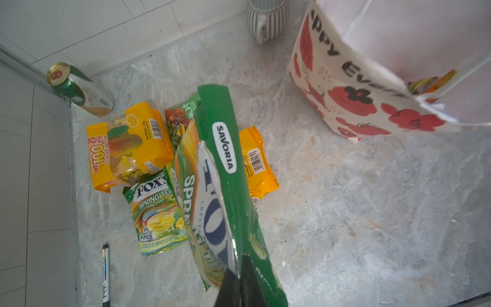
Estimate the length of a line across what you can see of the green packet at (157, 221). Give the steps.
True size ≈ 14.1 cm
Edges: (144, 179), (166, 250)
Size in the image = √((166 - 144)² + (250 - 179)²) = 74 px
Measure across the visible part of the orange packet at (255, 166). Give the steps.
True size ≈ 12.6 cm
Edges: (243, 130), (266, 194)
Size in the image = √((266 - 243)² + (194 - 130)²) = 68 px
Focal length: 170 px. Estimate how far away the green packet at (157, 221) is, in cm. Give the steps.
Distance = focal length · true size / size in the image = 170 · 14.1 / 74 = 32.4 cm
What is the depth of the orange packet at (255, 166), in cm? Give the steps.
Distance = focal length · true size / size in the image = 170 · 12.6 / 68 = 31.5 cm
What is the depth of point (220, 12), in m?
0.49
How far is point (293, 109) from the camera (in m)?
0.39
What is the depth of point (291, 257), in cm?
32.1
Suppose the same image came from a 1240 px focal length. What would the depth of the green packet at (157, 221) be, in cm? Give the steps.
Distance = focal length · true size / size in the image = 1240 · 14.1 / 74 = 236.3 cm
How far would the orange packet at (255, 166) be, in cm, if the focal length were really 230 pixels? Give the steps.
Distance = focal length · true size / size in the image = 230 · 12.6 / 68 = 42.6 cm
